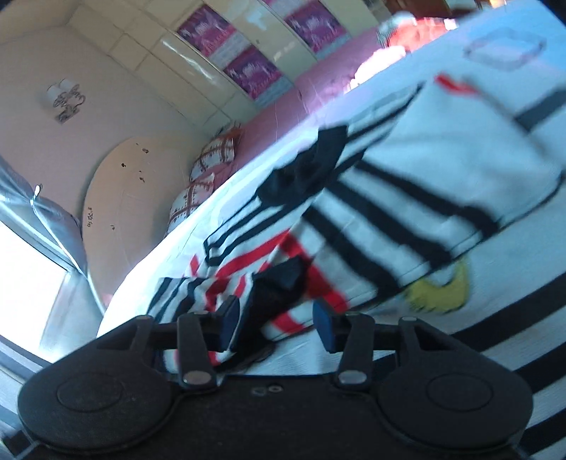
Give the depth of the point at x=143, y=273 relative to the camera. [inches]
In camera coordinates, the point at x=143, y=273 has a depth of 24.2 inches.
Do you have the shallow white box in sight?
No
Compute the depth of the point at x=108, y=53 in camera coordinates. [inches]
The camera is separated from the point at x=108, y=53 by 67.7 inches.
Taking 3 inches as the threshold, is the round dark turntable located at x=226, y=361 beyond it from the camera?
I can't answer that: there isn't a round dark turntable in the photo.
Locate a striped garment and estimate the distance from the camera (inches).
x=389, y=198, 7.8 inches
